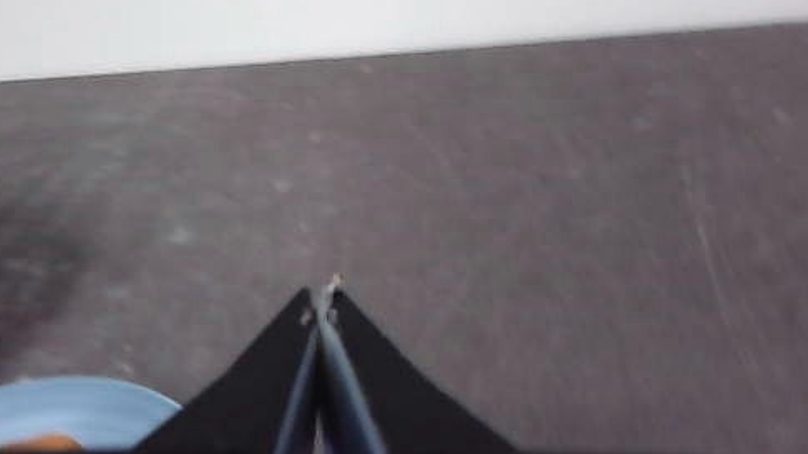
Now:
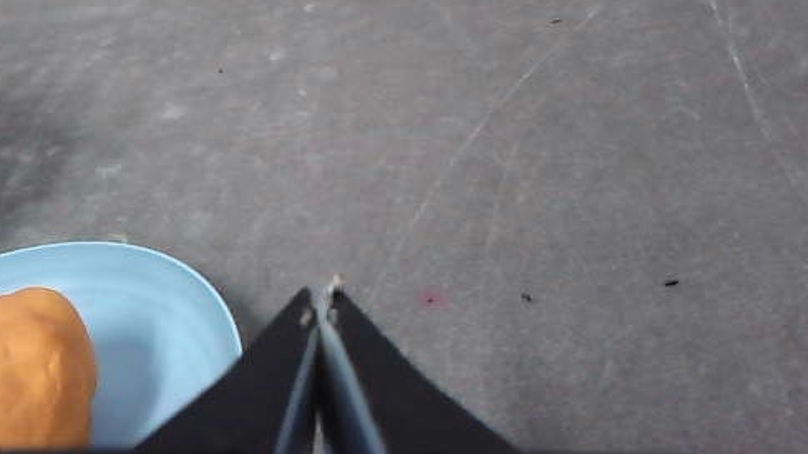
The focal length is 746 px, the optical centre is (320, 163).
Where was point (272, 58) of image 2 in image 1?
[278, 188]
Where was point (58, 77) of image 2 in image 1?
[74, 186]
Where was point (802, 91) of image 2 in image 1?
[761, 278]
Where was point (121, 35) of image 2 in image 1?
[136, 147]
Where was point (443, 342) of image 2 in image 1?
out of view
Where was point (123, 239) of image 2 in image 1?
[128, 370]
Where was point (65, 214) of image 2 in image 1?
[74, 336]
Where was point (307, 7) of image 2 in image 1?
[314, 136]
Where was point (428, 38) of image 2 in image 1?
[424, 183]
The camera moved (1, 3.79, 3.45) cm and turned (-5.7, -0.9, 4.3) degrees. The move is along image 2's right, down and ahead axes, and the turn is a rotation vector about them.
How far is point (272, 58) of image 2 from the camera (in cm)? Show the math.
Same point in image 1: (278, 188)
Lens distortion: small
With the camera's turn undone = (278, 188) rotated by (5.7, 0.9, -4.3) degrees = (289, 116)
Parallax in y = 116 − 58 = 58 px
Pixels from centre = 116 − 163 = -47 px
Depth = (focal length × move down − pixels from centre × move ahead) / parallax = (746 × 3.79 − (-47) × 3.45) / 58 = (2827.34 − (-162.15)) / 58 = 2989.49 / 58 = 51.5 cm
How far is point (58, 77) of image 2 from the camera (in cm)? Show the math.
Same point in image 1: (74, 186)
Lens distortion: small
With the camera's turn undone = (74, 186) rotated by (5.7, 0.9, -4.3) degrees = (86, 130)
Parallax in y = 130 − 77 = 53 px
Pixels from centre = 130 − 163 = -33 px
Depth = (focal length × move down − pixels from centre × move ahead) / parallax = (746 × 3.79 − (-33) × 3.45) / 53 = (2827.34 − (-113.85)) / 53 = 2941.19 / 53 = 55.5 cm
